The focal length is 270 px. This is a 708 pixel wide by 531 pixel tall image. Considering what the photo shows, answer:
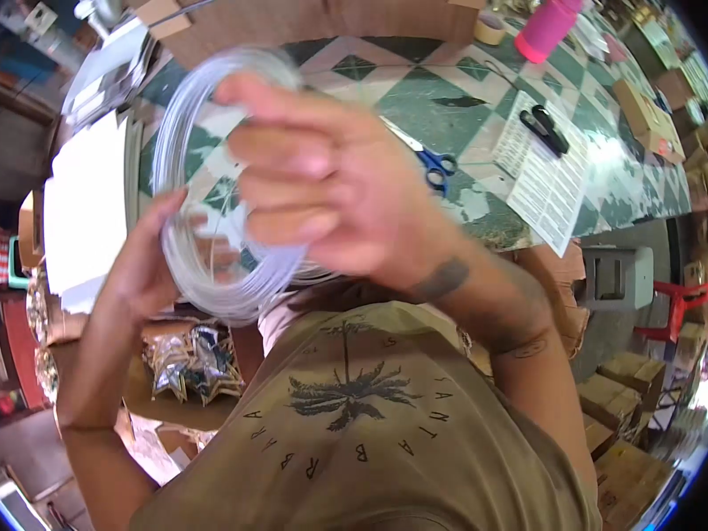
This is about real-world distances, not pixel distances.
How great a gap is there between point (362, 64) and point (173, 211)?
439mm

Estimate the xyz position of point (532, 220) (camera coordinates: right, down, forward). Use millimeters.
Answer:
(325, -77, 411)

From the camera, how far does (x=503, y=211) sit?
1.357 ft

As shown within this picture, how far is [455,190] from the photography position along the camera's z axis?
0.41 meters

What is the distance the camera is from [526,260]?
0.98 m

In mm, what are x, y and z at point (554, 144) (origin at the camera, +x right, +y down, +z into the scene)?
(403, -232, 389)

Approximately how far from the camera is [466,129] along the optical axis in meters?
0.42

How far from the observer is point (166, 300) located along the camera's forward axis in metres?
0.22

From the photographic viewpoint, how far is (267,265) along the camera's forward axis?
13.3 centimetres

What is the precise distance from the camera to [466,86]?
1.366 ft

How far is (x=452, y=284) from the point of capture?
0.18m

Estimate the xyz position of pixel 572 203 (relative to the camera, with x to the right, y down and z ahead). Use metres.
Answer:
(0.450, -0.120, 0.411)

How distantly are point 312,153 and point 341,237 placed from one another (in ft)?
0.17

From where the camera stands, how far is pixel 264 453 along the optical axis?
17.3 cm
